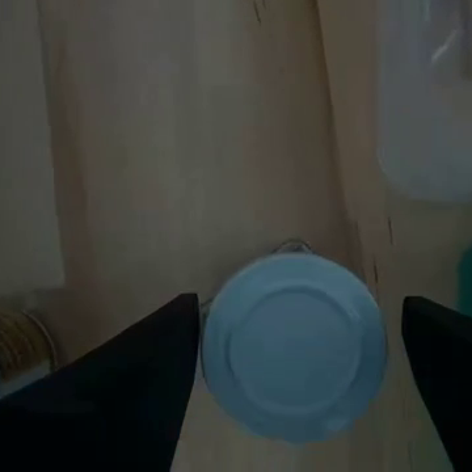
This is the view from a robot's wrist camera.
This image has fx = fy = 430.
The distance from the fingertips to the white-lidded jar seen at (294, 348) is 0.017 m.
